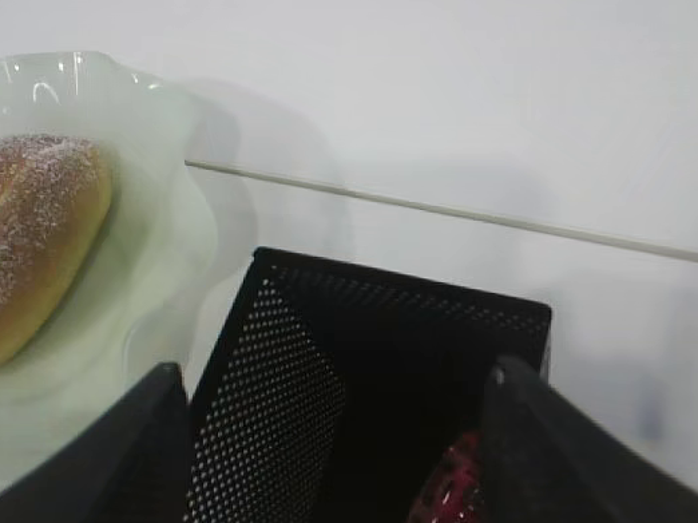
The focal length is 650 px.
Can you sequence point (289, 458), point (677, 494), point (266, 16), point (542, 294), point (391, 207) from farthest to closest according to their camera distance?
point (266, 16)
point (391, 207)
point (542, 294)
point (289, 458)
point (677, 494)

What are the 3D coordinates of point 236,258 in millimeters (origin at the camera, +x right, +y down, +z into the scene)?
(-52, -1, 300)

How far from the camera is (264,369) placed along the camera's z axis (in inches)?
6.87

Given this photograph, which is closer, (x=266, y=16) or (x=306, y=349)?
(x=306, y=349)

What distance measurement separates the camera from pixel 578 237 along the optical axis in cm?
26.5

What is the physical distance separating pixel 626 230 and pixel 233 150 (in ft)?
0.617

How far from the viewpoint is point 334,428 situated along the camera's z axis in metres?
0.235

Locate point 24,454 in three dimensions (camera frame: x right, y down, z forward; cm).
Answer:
(-12.0, 7.1, 24.6)

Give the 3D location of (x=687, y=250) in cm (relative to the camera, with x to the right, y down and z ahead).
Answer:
(12.8, -0.4, 25.2)

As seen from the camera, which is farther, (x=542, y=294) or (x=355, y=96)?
(x=355, y=96)

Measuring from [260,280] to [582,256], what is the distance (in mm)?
148

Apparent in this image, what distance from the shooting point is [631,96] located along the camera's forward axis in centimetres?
28.9

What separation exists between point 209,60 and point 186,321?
0.161m

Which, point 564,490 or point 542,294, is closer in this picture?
point 564,490

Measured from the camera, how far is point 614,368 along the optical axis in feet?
0.777

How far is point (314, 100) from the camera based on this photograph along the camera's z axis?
334 millimetres

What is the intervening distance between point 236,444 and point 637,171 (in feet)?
0.652

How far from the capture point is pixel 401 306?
0.535ft

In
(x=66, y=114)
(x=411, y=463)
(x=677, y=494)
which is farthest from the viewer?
(x=66, y=114)

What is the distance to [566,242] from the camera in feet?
0.868

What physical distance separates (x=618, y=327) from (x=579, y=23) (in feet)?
0.508

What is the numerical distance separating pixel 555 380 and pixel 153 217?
193mm

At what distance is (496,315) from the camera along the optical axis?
0.148 meters
